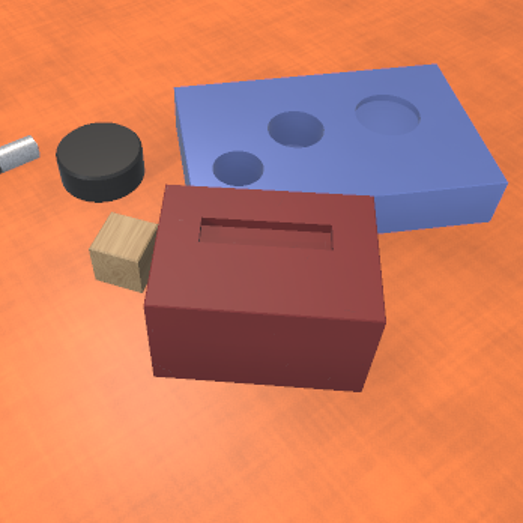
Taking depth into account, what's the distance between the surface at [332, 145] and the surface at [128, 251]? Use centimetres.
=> 13 cm
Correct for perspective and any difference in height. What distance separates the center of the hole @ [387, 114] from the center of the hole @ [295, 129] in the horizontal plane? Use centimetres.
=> 5 cm
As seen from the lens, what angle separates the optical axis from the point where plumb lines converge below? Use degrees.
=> 39°
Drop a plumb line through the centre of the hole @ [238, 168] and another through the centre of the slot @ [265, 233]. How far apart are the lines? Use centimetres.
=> 7 cm
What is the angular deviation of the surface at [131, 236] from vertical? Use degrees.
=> 90°
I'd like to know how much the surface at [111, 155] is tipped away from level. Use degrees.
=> 0°
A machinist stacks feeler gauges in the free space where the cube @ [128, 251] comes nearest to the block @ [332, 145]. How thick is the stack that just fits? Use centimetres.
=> 2 cm
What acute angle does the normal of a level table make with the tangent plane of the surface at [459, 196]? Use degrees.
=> 0°
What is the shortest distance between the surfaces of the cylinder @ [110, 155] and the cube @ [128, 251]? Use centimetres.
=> 3 cm
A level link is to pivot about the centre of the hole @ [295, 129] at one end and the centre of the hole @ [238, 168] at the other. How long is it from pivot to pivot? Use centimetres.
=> 5 cm
